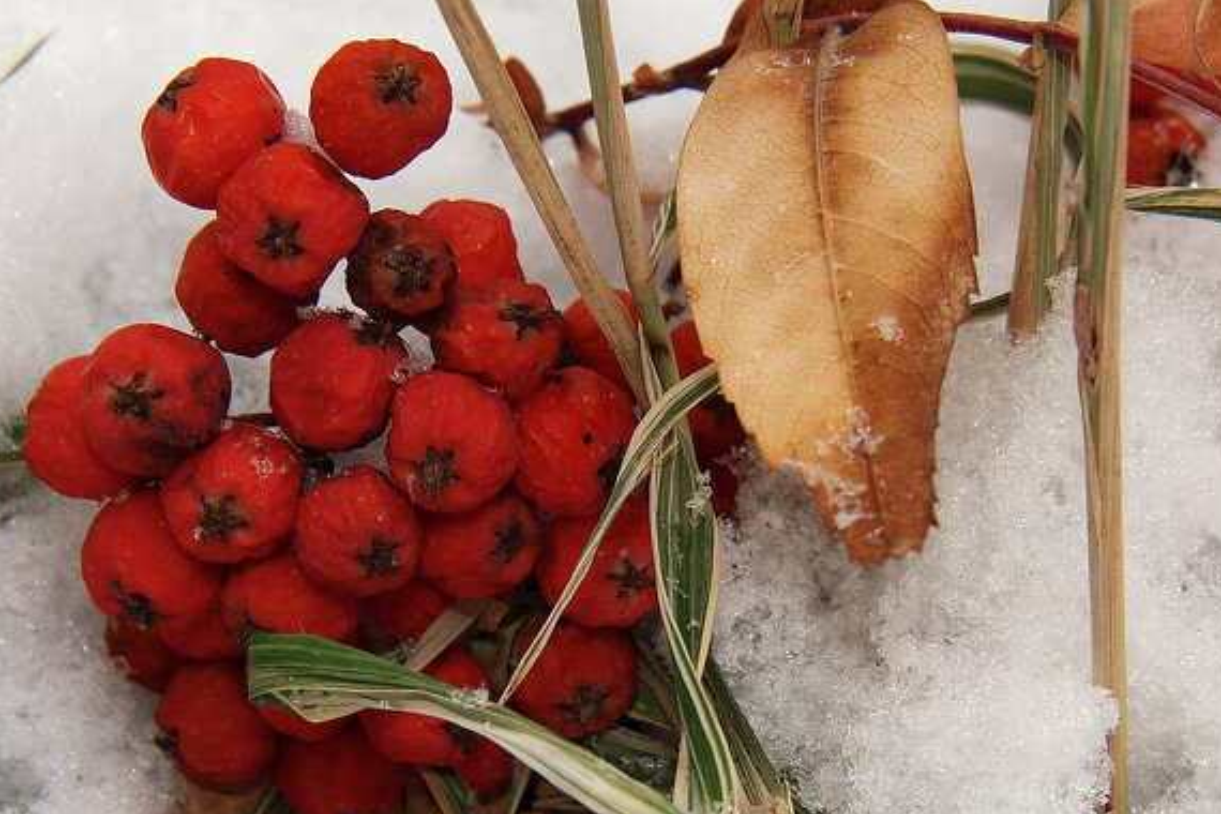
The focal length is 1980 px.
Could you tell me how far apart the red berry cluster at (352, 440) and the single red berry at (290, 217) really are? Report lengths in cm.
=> 1.4 centimetres
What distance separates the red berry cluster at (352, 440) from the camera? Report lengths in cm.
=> 12.0 centimetres
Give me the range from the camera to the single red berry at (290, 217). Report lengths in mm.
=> 115 millimetres
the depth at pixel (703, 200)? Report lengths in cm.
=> 11.9 centimetres
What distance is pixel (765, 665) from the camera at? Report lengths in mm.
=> 133 millimetres
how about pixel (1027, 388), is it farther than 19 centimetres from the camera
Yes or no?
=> no
